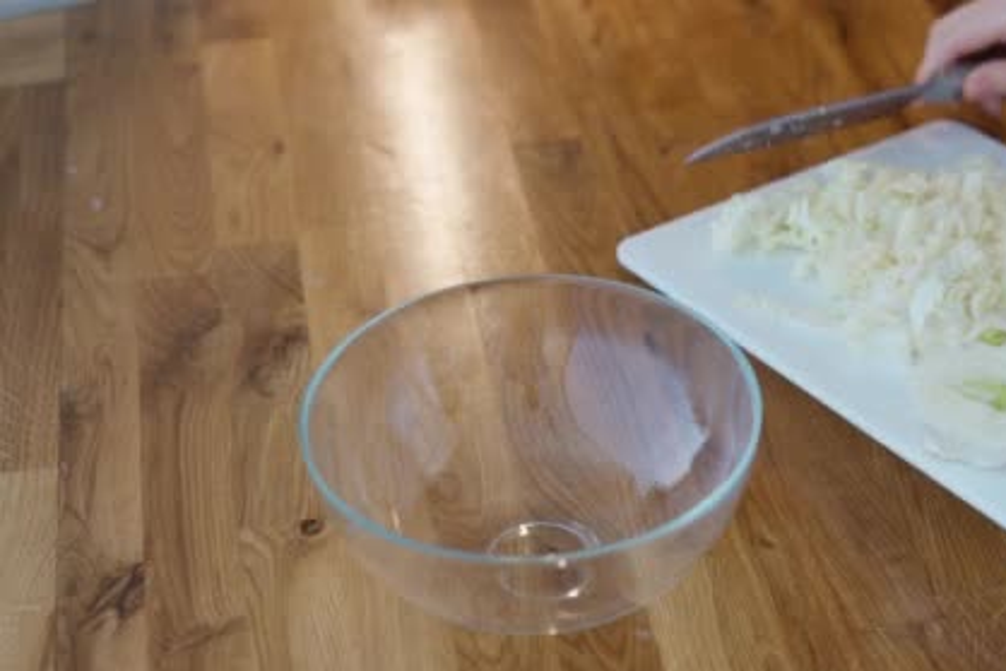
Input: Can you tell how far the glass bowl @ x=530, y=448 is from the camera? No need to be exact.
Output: Approx. 1.2 m.
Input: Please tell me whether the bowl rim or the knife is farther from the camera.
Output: The knife.
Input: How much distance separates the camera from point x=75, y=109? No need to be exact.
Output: Approx. 1.5 m.
